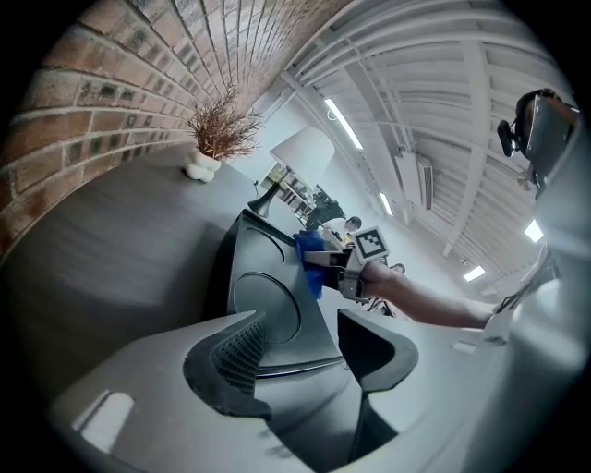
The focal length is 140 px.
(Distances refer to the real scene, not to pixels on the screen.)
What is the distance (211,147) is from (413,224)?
513.1 cm

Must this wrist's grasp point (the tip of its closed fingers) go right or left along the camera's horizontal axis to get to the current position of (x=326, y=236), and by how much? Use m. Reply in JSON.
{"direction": "right", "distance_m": 0.369}

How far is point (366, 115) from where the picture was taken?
74.23 inches

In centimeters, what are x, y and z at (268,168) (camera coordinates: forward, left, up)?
(330.8, 77.9, 177.1)

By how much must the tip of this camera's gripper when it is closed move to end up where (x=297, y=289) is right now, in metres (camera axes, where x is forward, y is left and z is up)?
(0.083, 0.009, -0.021)

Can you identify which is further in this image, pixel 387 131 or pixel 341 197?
pixel 341 197

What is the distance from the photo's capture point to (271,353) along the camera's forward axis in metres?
0.102

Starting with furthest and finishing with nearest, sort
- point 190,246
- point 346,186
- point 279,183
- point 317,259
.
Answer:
point 346,186 → point 279,183 → point 317,259 → point 190,246

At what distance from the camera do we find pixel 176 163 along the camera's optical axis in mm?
324

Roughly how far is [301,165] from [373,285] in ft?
1.253

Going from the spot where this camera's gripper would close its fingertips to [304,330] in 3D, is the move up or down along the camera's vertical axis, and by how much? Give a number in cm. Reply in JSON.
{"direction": "down", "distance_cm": 5.1}

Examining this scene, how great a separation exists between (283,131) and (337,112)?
146.5 cm

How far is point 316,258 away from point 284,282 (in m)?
0.131

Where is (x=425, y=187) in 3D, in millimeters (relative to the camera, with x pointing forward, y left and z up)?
(2073, -2456, 969)

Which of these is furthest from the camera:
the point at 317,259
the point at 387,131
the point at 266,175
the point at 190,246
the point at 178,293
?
the point at 266,175

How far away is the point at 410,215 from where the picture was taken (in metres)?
3.652

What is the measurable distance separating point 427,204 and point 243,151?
3.695 metres

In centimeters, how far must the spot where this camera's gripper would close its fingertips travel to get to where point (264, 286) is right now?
6.3

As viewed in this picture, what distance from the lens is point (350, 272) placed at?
25.7 cm

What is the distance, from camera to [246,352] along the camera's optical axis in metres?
0.074

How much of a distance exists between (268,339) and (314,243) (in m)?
0.237

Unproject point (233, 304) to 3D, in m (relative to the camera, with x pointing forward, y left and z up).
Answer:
(0.112, 0.059, -0.060)

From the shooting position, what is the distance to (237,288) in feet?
0.407

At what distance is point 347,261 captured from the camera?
0.270m

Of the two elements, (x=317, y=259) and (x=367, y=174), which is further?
(x=367, y=174)

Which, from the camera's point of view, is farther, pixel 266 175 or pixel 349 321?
pixel 266 175

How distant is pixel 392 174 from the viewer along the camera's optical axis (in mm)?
2744
